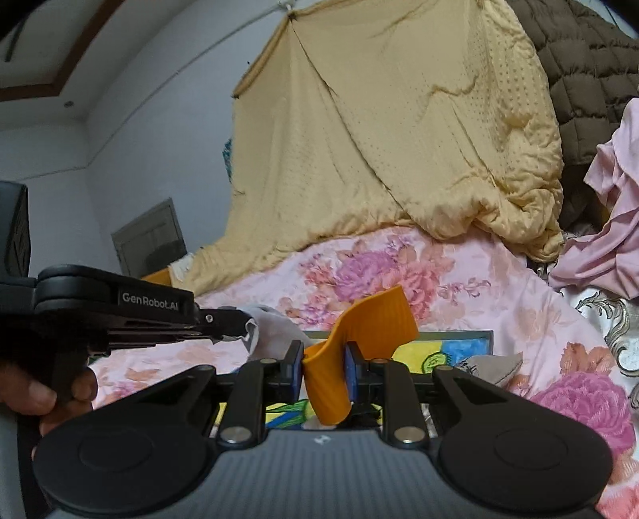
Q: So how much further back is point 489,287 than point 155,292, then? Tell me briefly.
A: 0.348 m, approximately.
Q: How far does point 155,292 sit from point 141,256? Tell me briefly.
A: 2.129 m
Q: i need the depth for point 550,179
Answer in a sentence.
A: The camera is 0.430 m from point 550,179.
